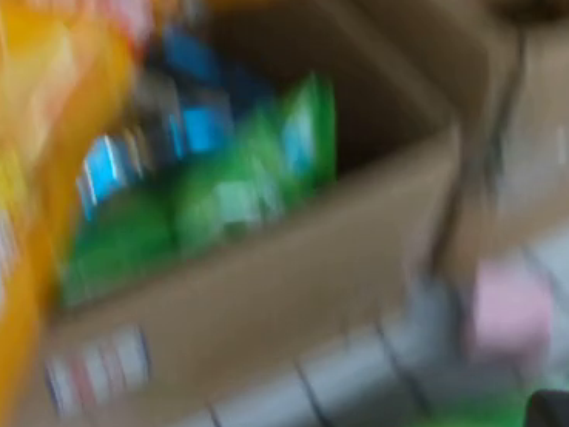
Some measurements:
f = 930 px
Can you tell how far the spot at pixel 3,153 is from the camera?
Approx. 0.266 meters
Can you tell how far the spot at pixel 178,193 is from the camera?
Approx. 0.362 meters
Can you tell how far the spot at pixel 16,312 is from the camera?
Approx. 0.265 meters
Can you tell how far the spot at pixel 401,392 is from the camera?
Approx. 0.447 meters
